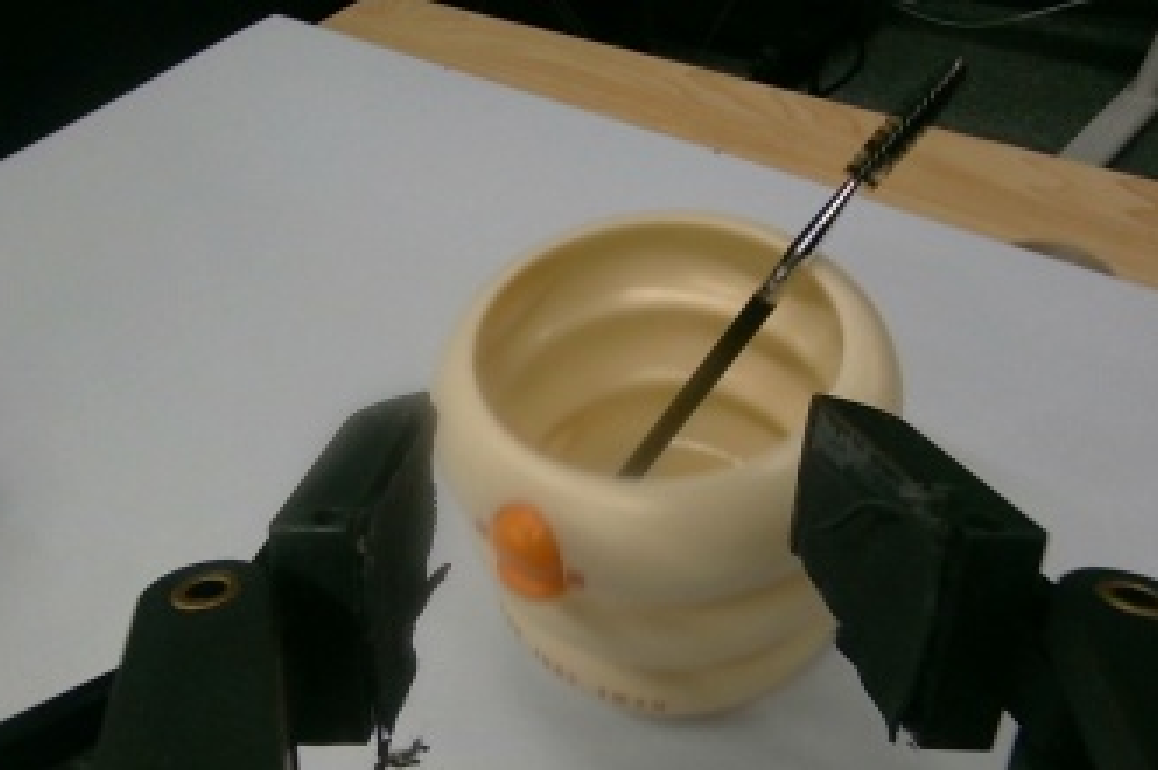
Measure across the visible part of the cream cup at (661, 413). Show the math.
True size ≈ 12.1 cm
Opposite edges: (578, 682), (723, 218)
Size in the image = √((723 - 578)² + (682 - 218)²) = 486 px
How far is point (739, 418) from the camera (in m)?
0.227
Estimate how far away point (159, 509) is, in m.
0.285
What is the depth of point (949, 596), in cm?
7.0
